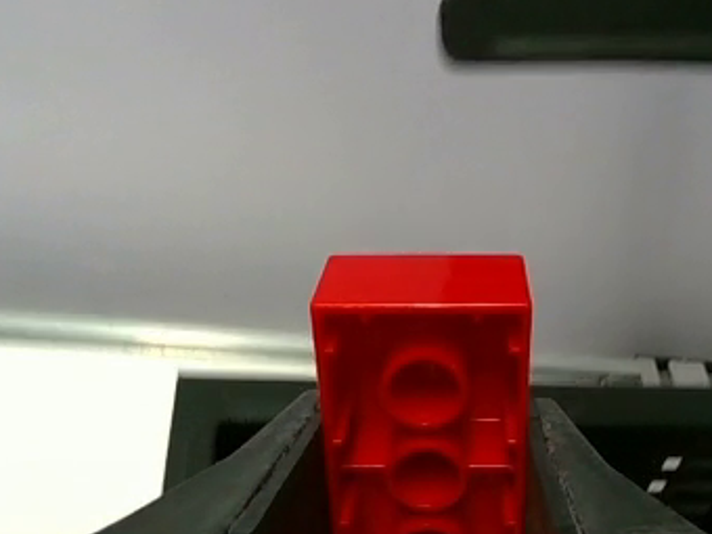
**Question:** Range to the spot at <246, 147>? I need it in cm. Just the number.
**Answer:** 38.7

**Question:** Verify: the spot at <162, 197> has smaller depth from the camera than the spot at <639, 405>.
**Answer:** no

**Question:** What's the camera's distance to the spot at <442, 235>? I need it in cm. Just the number.
**Answer:** 41.7

**Question:** If you stretched a string from the spot at <639, 405> straight to the spot at <246, 147>, how long would it be? I need it in cm. Just the number.
**Answer:** 22.8

**Question:** Can you tell how far the spot at <151, 51> is from the camera? I need it in cm. Just the number.
**Answer:** 35.8

**Question:** Estimate how far from the lens the spot at <118, 206> is. I need it in cm. Just the number.
**Answer:** 41.0

**Question:** How much distance separates the camera from the spot at <68, 277>? I need it in cm. Just the number.
**Answer:** 43.8

**Question:** Any idea how far the spot at <68, 277> is from the spot at <151, 51>? I need it in cm. Just the number.
**Answer:** 13.8

